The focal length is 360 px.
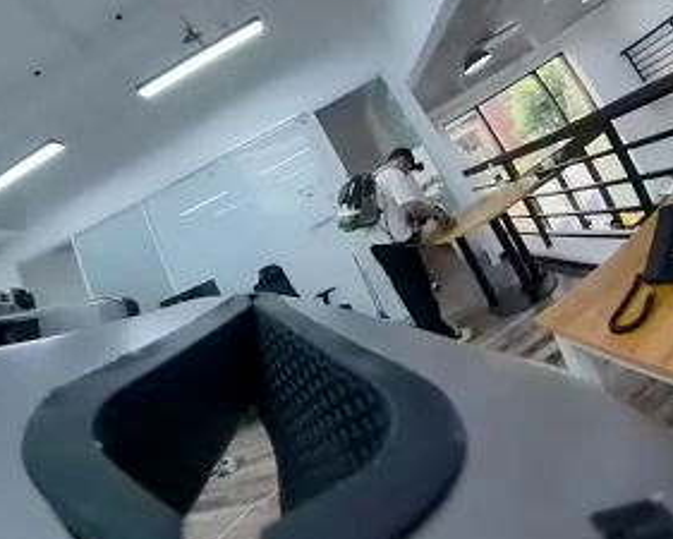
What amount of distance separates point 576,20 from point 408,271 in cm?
710.1

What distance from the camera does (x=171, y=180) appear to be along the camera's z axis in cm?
347.5

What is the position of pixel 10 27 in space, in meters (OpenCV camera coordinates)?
(-2.593, -1.712, 1.701)

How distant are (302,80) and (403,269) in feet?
7.17

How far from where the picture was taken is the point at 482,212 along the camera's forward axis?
8.270 ft

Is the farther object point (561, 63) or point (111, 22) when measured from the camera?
point (561, 63)

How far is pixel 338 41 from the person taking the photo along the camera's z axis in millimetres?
3290

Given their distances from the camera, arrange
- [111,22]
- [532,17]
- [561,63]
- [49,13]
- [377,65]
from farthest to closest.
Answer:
[561,63] > [532,17] > [377,65] > [111,22] > [49,13]

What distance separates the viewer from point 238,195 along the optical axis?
3531 millimetres

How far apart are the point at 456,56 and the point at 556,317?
5.85 m

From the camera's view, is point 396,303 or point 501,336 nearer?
point 501,336

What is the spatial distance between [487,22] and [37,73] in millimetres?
6460

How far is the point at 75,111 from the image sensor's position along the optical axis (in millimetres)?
3053

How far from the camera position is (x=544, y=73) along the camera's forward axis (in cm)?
621.9

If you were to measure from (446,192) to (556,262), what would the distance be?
1.24 metres

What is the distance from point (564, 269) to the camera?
8.660ft

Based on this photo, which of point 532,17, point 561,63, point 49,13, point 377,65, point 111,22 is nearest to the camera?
point 49,13

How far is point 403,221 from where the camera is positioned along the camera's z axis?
2.54 meters

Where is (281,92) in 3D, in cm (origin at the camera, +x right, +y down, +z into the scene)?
(-52.6, -177.3, 336.4)

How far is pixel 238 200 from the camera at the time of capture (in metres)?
3.53

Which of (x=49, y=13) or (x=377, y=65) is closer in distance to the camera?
(x=49, y=13)

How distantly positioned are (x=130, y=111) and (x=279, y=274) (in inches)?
101.40

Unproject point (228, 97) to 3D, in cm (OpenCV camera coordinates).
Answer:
(-110.2, -175.0, 336.0)
